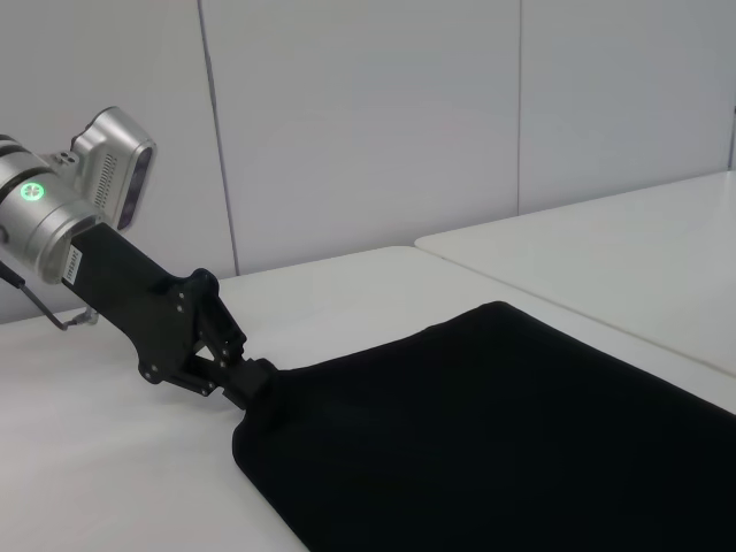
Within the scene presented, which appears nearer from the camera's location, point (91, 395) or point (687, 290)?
point (91, 395)

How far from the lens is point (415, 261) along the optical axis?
75.6 centimetres

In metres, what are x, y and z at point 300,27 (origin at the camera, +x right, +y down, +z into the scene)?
(-0.076, -0.256, 0.716)

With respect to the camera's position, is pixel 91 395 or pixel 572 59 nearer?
pixel 91 395

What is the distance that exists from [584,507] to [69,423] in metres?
0.32

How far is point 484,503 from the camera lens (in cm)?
34.7

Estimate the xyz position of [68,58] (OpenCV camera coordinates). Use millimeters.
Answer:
(-275, -197, 632)

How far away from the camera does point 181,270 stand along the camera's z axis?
736mm

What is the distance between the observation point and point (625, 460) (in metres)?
0.38

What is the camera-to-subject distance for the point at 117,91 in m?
0.66

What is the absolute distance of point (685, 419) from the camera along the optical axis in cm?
41.3

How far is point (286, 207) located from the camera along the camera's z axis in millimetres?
770

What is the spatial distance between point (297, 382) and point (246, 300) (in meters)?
0.21

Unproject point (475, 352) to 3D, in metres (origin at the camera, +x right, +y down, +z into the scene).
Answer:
(0.075, 0.056, 0.516)

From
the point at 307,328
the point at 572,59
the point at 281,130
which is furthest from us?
the point at 572,59

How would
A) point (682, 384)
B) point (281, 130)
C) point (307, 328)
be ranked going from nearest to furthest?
point (682, 384)
point (307, 328)
point (281, 130)

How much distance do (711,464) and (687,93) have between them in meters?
0.77

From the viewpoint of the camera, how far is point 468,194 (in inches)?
34.58

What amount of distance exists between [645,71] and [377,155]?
0.41 meters

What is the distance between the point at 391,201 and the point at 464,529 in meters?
0.54

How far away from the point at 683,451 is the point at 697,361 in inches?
4.92

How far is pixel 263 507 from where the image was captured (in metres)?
0.36
